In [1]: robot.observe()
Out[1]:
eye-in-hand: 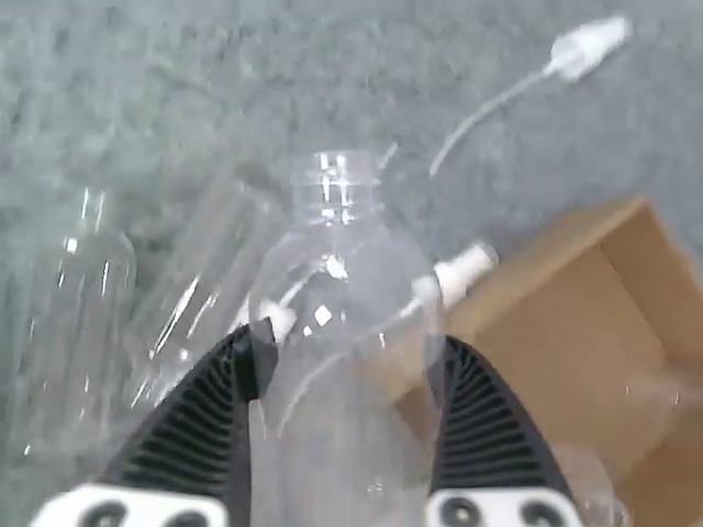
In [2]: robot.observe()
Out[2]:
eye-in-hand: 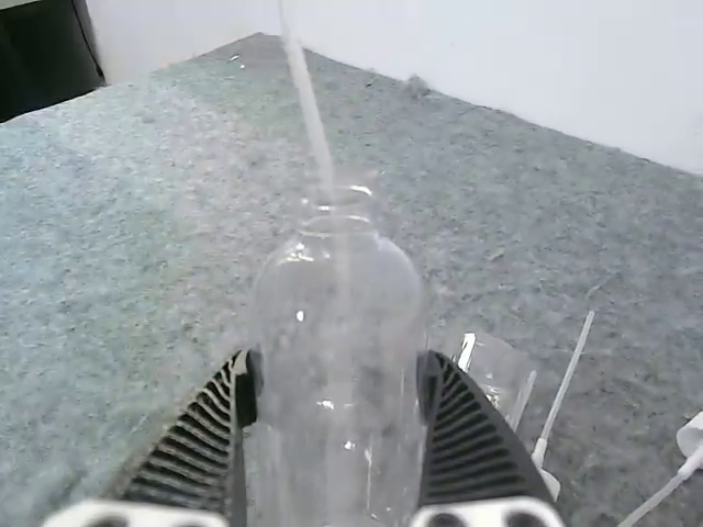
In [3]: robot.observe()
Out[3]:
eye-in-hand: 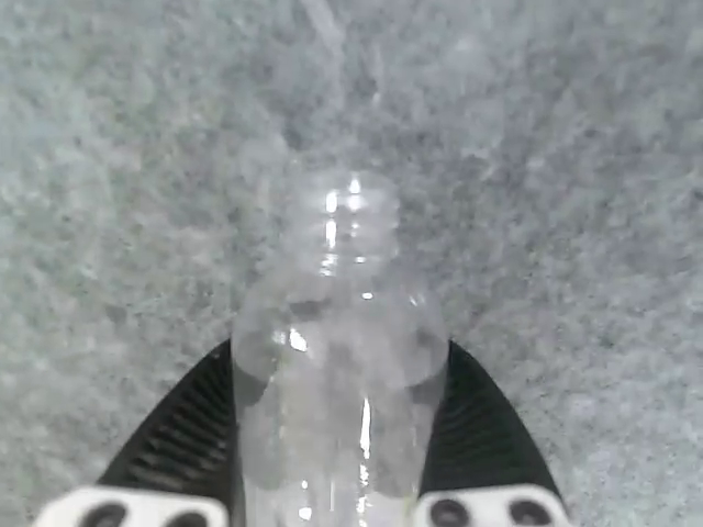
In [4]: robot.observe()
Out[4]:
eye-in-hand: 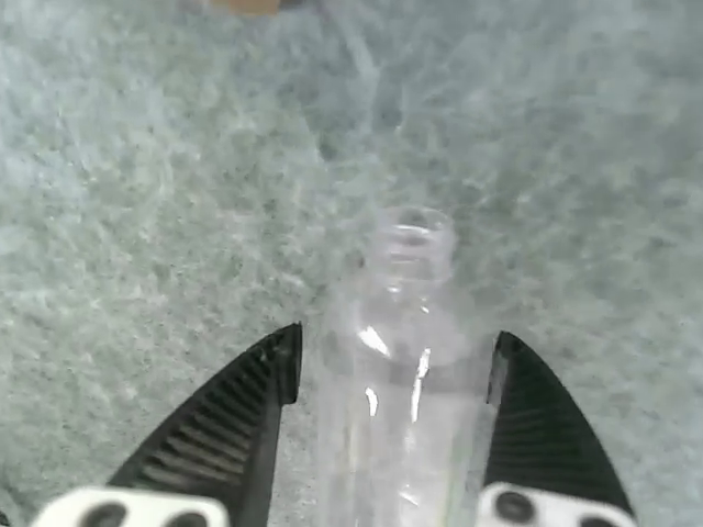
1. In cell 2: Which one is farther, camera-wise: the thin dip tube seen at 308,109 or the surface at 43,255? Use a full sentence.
Between the thin dip tube seen at 308,109 and the surface at 43,255, the object deeper in the scene is the thin dip tube seen at 308,109.
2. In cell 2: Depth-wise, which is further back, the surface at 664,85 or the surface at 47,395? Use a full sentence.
Comparing the surface at 47,395 and the surface at 664,85, the more distant object is the surface at 664,85.
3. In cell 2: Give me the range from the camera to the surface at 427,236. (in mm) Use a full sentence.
Relative to the camera, the surface at 427,236 sits at a depth of 352 mm.
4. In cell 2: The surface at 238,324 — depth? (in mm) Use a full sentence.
The camera's distance to the surface at 238,324 comes out to 297 mm.
